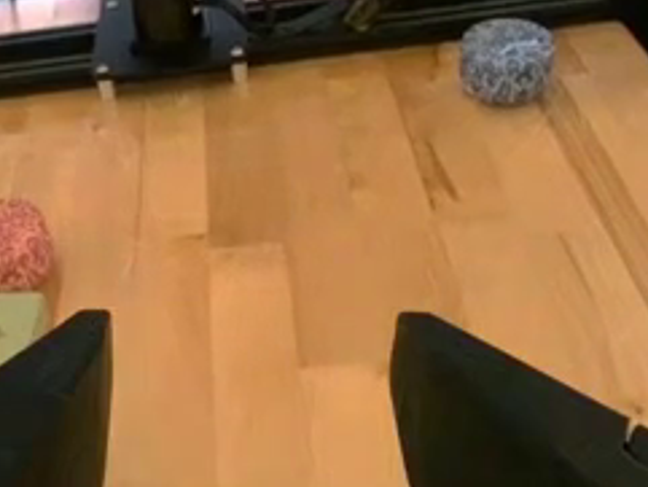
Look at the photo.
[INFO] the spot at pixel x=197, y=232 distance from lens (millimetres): 564
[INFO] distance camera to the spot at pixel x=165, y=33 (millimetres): 672
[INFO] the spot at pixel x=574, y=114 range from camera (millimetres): 641
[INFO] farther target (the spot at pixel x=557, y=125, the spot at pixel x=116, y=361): spot at pixel x=557, y=125
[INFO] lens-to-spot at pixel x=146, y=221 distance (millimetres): 572
